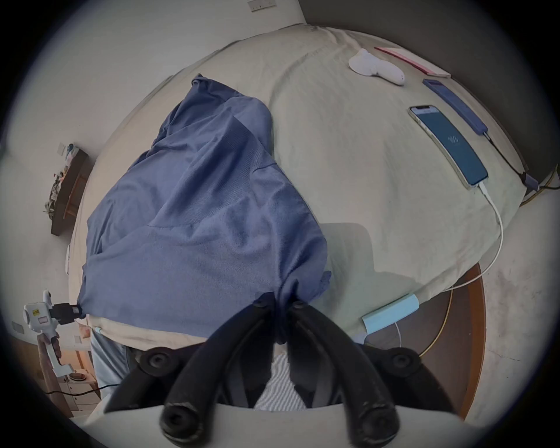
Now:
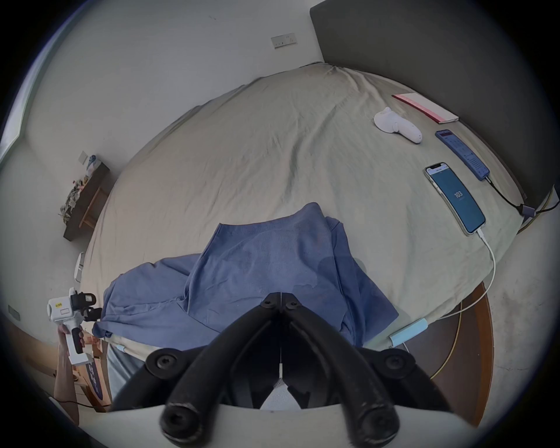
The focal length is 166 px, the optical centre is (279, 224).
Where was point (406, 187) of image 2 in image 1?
[384, 123]
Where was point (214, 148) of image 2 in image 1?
hidden
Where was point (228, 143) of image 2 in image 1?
hidden
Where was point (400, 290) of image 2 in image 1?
[378, 248]
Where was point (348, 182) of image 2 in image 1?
[309, 118]
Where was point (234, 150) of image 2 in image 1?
hidden
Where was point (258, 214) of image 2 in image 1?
hidden
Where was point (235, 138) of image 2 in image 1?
hidden
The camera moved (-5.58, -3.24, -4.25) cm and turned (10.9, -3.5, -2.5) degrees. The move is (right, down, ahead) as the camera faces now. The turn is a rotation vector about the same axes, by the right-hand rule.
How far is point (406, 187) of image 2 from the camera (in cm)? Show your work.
Same point in image 1: (384, 123)
Lens distortion: too large to triangulate
Estimated depth ≈ 21.7 cm
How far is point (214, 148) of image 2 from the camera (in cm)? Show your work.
Same point in image 1: hidden, so can't triangulate
Estimated depth ≈ 46.0 cm
